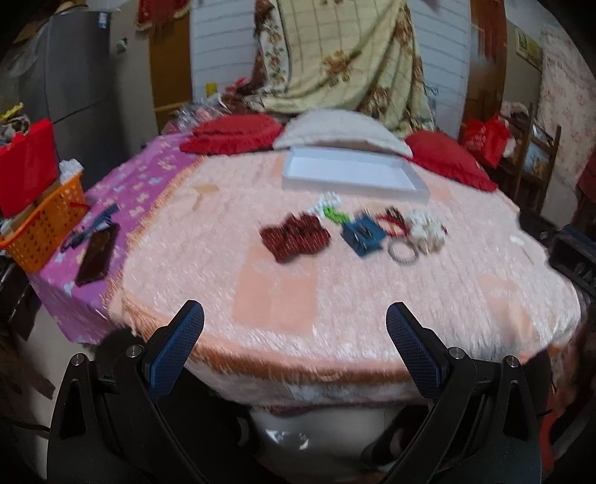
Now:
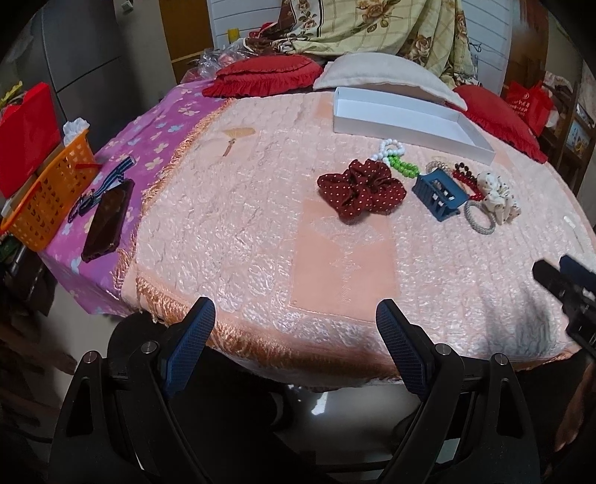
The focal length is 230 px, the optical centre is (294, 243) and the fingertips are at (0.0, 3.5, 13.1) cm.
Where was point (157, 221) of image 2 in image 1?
[139, 258]
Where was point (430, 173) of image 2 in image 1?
[356, 219]
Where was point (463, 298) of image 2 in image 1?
[378, 315]
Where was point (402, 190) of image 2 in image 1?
[327, 236]
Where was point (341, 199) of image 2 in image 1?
[276, 245]
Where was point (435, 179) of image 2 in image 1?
[360, 224]
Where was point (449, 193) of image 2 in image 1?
[372, 234]
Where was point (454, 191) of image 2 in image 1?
[375, 232]
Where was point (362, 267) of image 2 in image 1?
[288, 294]
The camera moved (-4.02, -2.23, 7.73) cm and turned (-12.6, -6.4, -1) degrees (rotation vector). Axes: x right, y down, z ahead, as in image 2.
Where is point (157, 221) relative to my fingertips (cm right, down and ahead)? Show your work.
In image 1: (139, 258)
Lens distortion: too large to triangulate
Depth by eye ~ 25.0 cm
Right of the camera ~ -17.1 cm
Down from the camera ~ -2.8 cm
From the fingertips = (right, down, depth) - fingertips = (-17.1, -2.8, 25.0) - (0.0, 3.5, 13.1) = (-17.1, -6.3, 11.9) cm
Would the fingertips close on that exact spot? no
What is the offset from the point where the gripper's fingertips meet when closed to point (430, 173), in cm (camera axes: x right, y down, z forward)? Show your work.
In image 1: (356, 219)
Lens distortion: too large to triangulate
Depth by eye ~ 25.7 cm
Right of the camera ~ 18.0 cm
Down from the camera ~ -9.4 cm
From the fingertips = (right, down, depth) - fingertips = (18.0, -9.4, 25.7) - (0.0, 3.5, 13.1) = (18.0, -12.9, 12.6) cm
Would the fingertips close on that exact spot? no
